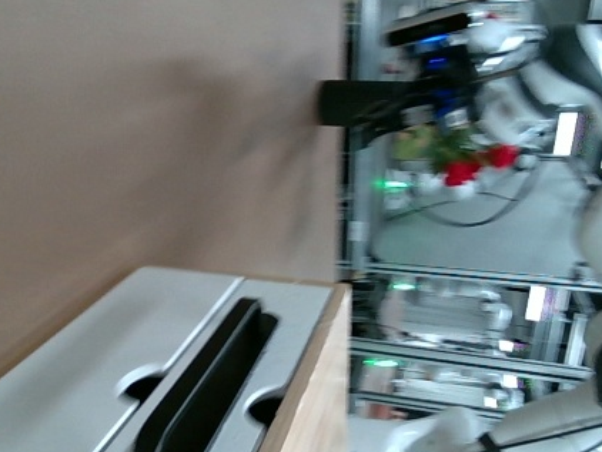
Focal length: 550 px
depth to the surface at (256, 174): 34 inches.
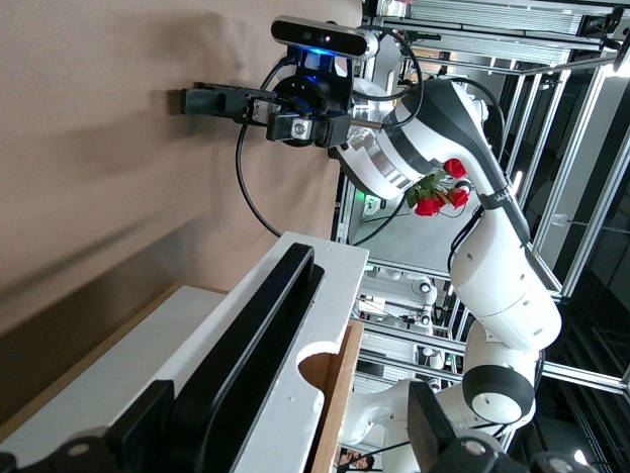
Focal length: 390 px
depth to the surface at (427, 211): 42 inches.
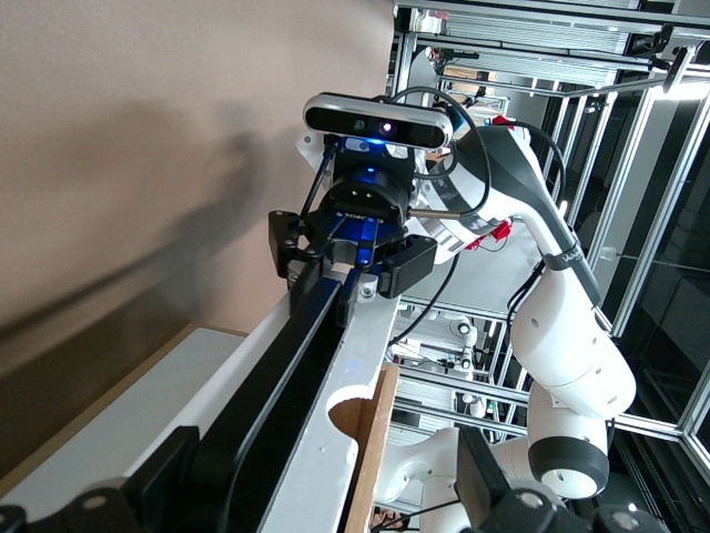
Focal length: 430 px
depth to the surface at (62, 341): 11 inches.
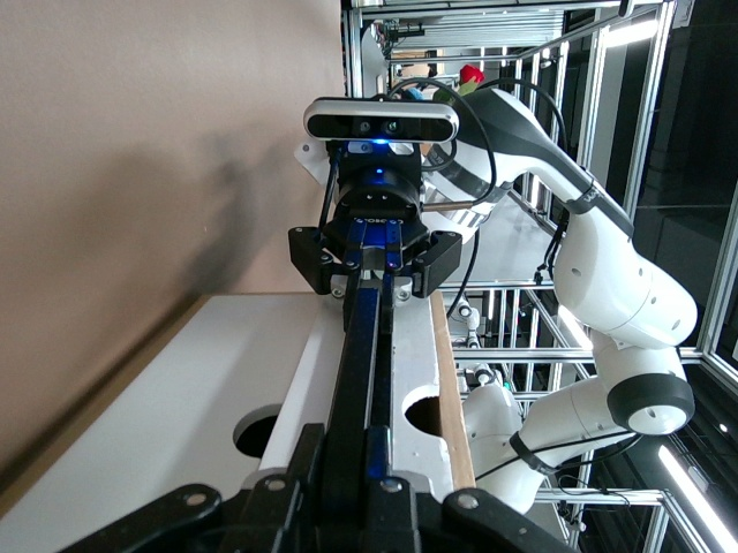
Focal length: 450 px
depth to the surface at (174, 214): 14 inches.
